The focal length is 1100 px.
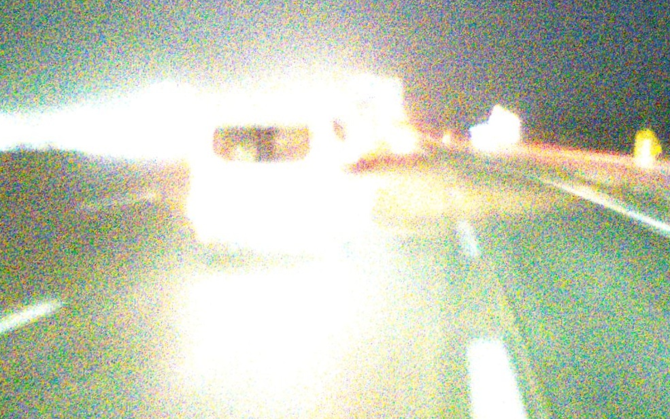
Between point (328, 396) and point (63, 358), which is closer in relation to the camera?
point (328, 396)

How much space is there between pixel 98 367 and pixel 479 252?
313 inches

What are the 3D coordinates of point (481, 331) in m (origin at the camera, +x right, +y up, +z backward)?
(1.16, -0.93, -8.76)

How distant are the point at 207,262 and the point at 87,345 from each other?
3.29 meters

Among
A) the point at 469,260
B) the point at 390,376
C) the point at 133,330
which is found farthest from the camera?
the point at 469,260

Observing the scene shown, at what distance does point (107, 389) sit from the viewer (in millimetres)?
6862

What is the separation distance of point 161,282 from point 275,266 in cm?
118

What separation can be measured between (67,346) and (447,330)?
9.33 ft

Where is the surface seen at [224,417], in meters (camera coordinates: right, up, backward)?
(-0.60, -1.09, -6.29)

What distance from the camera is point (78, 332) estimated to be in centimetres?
881

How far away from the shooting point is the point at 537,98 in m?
76.4

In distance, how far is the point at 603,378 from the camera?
22.9 ft

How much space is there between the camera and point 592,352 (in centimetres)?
783

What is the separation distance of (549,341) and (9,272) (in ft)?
22.0

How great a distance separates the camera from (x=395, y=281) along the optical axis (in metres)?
11.6

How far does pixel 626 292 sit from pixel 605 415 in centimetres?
520

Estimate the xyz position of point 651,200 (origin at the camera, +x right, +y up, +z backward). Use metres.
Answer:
(6.92, 0.15, -23.53)

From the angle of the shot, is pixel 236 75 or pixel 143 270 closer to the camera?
pixel 143 270

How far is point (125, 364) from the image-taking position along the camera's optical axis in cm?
764

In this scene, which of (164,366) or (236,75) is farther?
(236,75)

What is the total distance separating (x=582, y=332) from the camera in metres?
8.63

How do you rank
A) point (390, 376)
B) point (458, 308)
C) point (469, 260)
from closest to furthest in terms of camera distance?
point (390, 376), point (458, 308), point (469, 260)

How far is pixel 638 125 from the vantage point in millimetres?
26518
